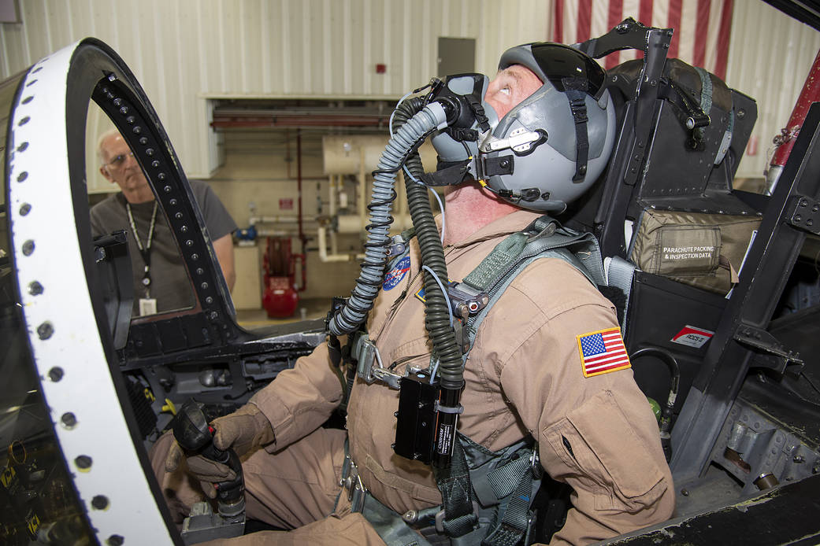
Query: Is the lanyard more than 4.5 metres from where the picture was taken? True or false?
Result: False.
Query: Now determine: the gray flight helmet or the surface at column 709, row 463, which is farther from the camera?
Result: The surface at column 709, row 463.
Query: What's the depth to the brown flight glove @ column 224, row 438? Roughly is fine.
Result: 1.2 metres.
Query: Estimate, in the real 3D scene, the distance from the brown flight glove @ column 224, row 438 to the lanyard @ column 144, row 248. Roughly is fine.
Result: 1.1 metres.
Query: Quick one: depth of the surface at column 539, row 139? Roughly is fine.
Result: 1.1 metres.
Query: camera to the surface at column 818, row 317 longer than camera to the surface at column 564, row 62? True or false?
Result: True.
